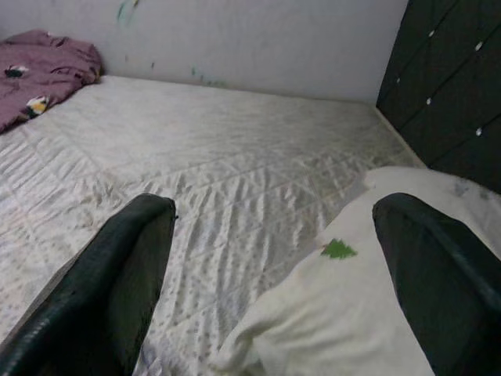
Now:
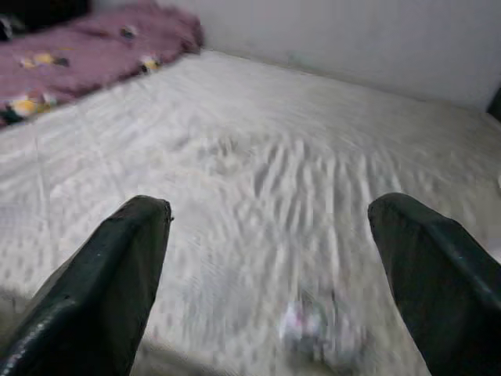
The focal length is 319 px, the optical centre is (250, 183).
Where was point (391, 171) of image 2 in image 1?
[262, 191]
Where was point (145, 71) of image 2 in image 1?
[31, 115]
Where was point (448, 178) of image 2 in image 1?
[317, 188]
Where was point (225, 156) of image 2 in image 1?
[98, 205]
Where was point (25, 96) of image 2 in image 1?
out of view
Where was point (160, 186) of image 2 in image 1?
[16, 254]
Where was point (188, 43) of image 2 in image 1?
[83, 75]
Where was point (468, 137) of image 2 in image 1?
[351, 137]
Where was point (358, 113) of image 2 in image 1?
[250, 128]
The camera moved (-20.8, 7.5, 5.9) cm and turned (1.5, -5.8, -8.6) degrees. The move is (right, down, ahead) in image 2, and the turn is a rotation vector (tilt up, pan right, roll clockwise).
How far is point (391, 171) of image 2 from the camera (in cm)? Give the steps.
Same point in image 1: (262, 191)
Lens distortion: small
With the camera's turn undone = (262, 191) rotated by (-1.5, 5.8, 8.6) degrees = (293, 204)
Parallax in x = 293 - 391 = -98 px
Pixels from centre = 293 - 250 = 43 px
Depth = (focal length * move right - pixels from centre * move ahead) / parallax = (319 * (-20.8) - 43 * 5.9) / (-98) = (-6635.2 - 253.7) / (-98) = -6888.9 / (-98) = 70.3 cm
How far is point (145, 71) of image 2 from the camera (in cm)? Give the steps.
Same point in image 1: (31, 115)
Lens distortion: small
With the camera's turn undone = (31, 115) rotated by (-1.5, 5.8, 8.6) degrees = (88, 100)
Parallax in x = 88 - 145 = -57 px
Pixels from centre = 88 - 250 = -162 px
Depth = (focal length * move right - pixels from centre * move ahead) / parallax = (319 * (-20.8) - (-162) * 5.9) / (-57) = (-6635.2 - (-955.8)) / (-57) = -5679.4 / (-57) = 99.6 cm
